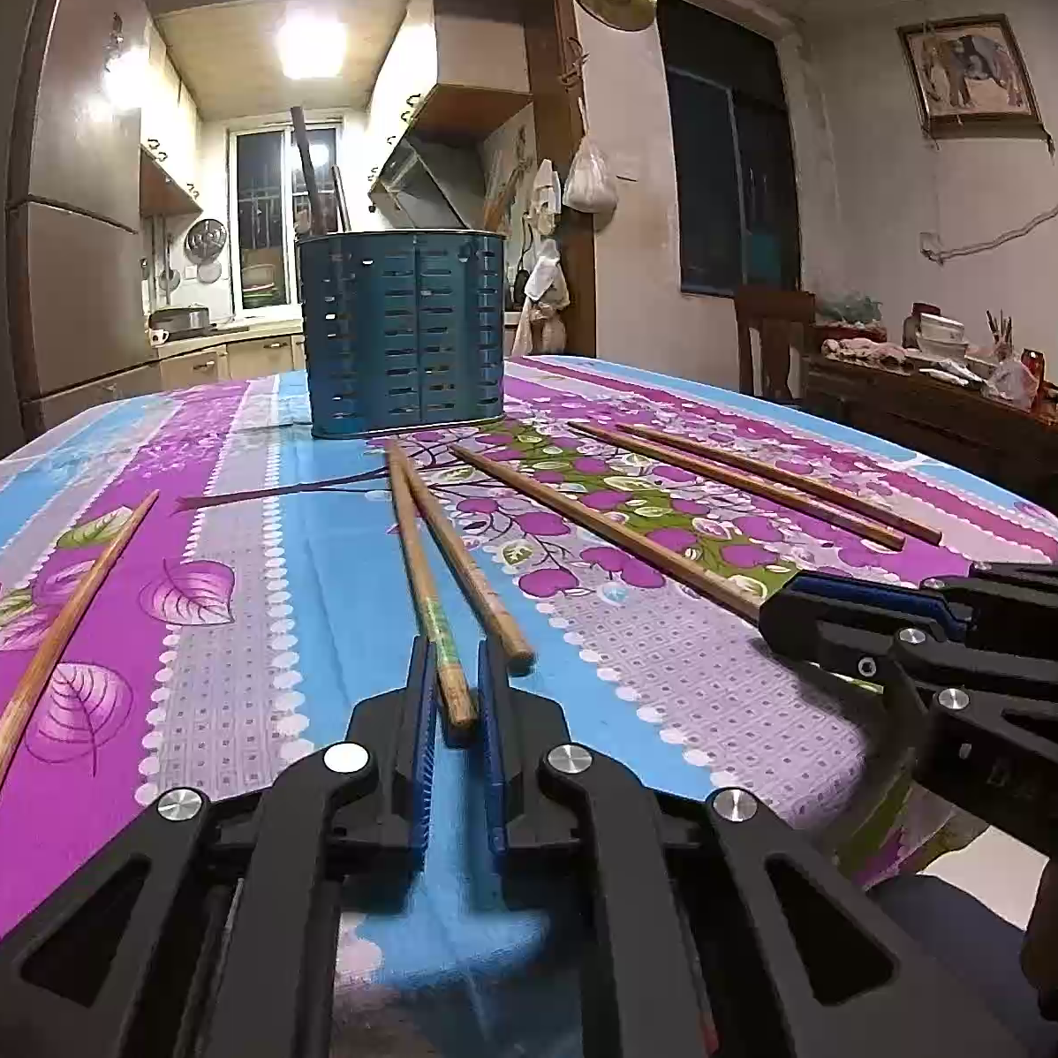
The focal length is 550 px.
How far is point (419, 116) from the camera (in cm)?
178.0
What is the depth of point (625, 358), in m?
1.680
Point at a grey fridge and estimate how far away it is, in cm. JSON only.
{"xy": [26, 322], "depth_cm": 65.1}
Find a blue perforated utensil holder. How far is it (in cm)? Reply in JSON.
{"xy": [404, 314], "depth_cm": 34.7}
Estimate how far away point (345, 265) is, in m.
0.324
